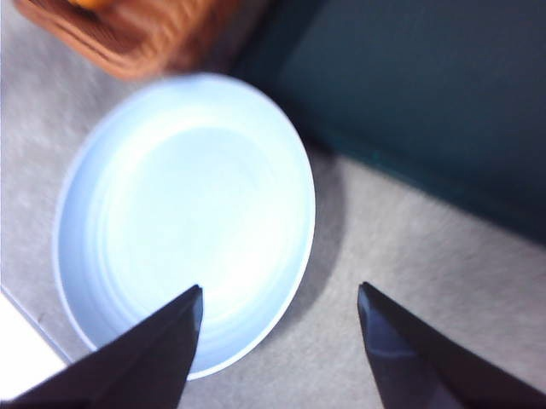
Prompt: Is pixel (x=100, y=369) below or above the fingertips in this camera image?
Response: In the camera image, pixel (x=100, y=369) is below the fingertips.

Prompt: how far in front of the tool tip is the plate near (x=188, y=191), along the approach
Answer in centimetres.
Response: The approach depth from the fingertips to the plate near (x=188, y=191) is about 15.9 cm.

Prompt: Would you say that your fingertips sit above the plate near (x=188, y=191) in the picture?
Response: No.

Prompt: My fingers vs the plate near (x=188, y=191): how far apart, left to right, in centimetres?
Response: The lateral move that lines the hand up with the plate near (x=188, y=191) is 6.6 cm to the left.

